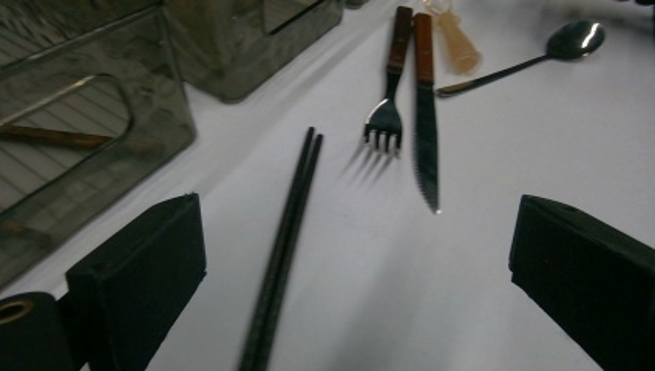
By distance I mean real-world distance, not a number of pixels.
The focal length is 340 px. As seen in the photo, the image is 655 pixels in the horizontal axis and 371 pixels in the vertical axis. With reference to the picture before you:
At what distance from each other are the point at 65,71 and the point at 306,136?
115mm

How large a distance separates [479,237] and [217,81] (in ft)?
0.565

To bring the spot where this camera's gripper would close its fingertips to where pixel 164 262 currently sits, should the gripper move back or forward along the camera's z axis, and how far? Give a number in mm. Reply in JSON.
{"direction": "back", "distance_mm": 41}

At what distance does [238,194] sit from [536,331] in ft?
0.490

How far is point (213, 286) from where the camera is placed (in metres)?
0.142

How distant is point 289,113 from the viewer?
21.2 cm

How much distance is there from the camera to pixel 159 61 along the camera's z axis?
0.490ft

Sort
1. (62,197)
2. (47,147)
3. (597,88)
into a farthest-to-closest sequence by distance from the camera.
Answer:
1. (597,88)
2. (47,147)
3. (62,197)

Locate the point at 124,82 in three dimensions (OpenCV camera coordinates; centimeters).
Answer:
(-8.3, -4.2, 13.7)

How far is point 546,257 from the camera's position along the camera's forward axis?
0.077 meters

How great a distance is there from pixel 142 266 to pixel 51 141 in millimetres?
162

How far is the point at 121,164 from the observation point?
15.6cm

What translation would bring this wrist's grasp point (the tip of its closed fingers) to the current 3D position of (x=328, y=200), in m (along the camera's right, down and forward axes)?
(-0.009, 0.001, 0.061)

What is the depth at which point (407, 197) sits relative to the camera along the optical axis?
0.179 metres

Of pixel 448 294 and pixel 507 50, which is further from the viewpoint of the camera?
pixel 507 50

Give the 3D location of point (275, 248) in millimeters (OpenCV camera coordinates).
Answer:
(-23, 29, 154)

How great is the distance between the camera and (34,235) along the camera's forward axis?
13.6 cm

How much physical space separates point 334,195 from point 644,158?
20.4 centimetres

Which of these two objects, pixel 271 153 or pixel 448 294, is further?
pixel 271 153

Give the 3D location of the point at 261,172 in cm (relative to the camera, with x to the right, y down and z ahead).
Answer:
(-3.5, -0.7, 18.2)

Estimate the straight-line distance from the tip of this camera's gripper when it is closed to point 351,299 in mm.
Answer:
52

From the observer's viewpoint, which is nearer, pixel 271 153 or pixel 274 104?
pixel 271 153

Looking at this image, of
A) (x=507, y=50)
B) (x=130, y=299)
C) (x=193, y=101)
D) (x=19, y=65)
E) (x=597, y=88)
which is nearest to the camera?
(x=130, y=299)

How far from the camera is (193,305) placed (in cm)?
13.6

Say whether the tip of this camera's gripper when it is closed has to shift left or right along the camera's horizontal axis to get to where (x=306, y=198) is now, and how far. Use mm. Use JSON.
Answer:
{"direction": "left", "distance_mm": 21}

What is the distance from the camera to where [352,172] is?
186 millimetres
